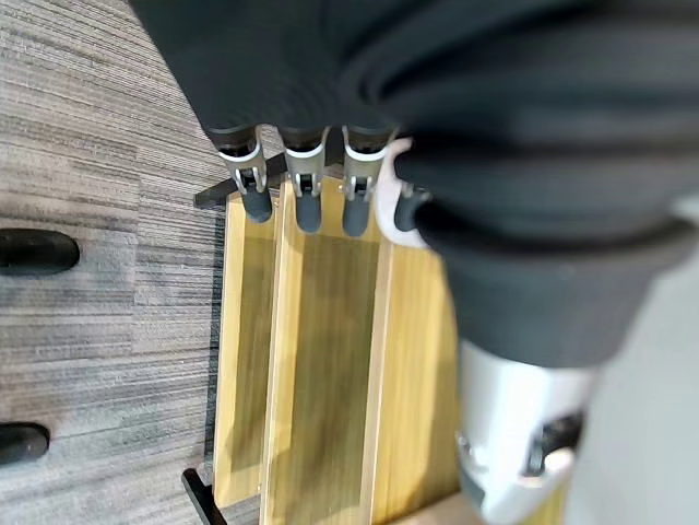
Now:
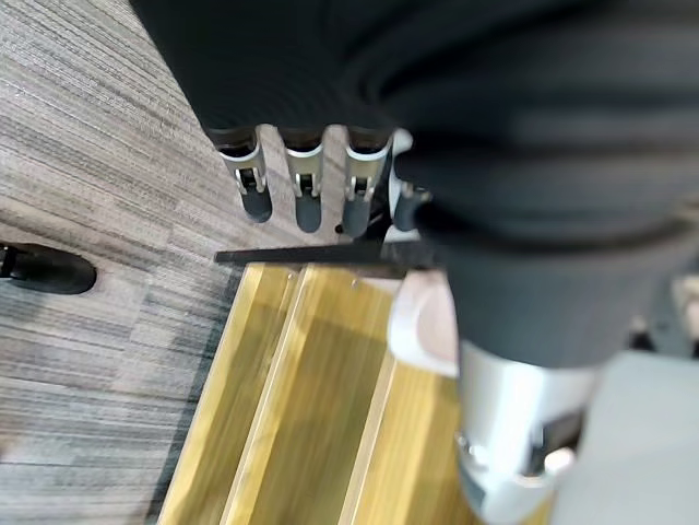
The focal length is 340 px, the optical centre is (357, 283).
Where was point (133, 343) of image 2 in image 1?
[140, 306]
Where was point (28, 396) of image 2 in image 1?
[57, 375]
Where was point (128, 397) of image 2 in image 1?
[152, 356]
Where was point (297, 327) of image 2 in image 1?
[291, 247]
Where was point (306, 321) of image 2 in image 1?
[298, 239]
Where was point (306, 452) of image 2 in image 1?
[331, 365]
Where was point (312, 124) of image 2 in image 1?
on the gripper
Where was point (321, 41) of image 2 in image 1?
on the gripper
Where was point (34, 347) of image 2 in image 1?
[44, 329]
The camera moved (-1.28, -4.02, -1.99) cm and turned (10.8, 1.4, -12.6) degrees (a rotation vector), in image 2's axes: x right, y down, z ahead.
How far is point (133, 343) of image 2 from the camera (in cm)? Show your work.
Same point in image 1: (140, 306)
Lens distortion: small
Corrected for the turn = (140, 306) rotated by (-10.8, -1.4, 12.6) degrees = (117, 321)
Disparity in y = 321 - 343 = -22 px
Pixels from centre = 321 - 283 = 38 px
Depth = (focal length * move down - pixels from centre * move ahead) / disparity = (340 * (-4.02) - 38 * (-1.99)) / (-22) = (-1366.8 - (-75.62)) / (-22) = -1291.18 / (-22) = 58.7 cm
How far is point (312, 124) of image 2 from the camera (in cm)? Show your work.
Same point in image 1: it moves with the camera, so can't triangulate
Depth ~ 8.2 cm
